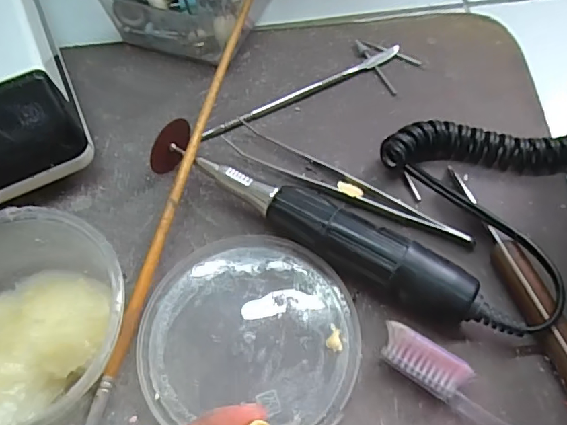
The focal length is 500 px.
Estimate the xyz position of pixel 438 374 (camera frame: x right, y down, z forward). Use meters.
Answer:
(0.068, 0.071, 0.221)

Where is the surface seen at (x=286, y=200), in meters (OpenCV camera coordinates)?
(0.002, -0.006, 0.252)

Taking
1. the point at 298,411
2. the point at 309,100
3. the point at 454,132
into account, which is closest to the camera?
the point at 298,411

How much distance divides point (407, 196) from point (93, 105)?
20.1 cm

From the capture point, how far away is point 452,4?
0.34 meters

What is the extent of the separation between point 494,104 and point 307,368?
0.624 ft

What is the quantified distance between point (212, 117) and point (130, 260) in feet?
0.33

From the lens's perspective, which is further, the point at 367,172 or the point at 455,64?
the point at 455,64

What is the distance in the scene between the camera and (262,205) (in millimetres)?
255

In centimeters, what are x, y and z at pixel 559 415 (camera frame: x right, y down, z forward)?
(12.2, 9.0, 22.3)

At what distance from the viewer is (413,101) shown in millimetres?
307

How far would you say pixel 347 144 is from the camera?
0.29 m

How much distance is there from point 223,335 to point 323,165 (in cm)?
11.0

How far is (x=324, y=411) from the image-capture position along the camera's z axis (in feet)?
0.75

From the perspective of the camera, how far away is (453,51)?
1.050 feet

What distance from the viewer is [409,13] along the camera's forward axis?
1.120 ft

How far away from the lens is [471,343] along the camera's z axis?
0.24m

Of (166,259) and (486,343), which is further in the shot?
(166,259)

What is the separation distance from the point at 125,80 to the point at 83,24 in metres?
0.06

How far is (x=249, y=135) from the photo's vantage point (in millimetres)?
300

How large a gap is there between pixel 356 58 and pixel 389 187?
0.10 meters

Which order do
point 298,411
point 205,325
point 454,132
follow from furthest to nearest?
point 454,132
point 205,325
point 298,411

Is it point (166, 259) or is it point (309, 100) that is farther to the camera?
point (309, 100)
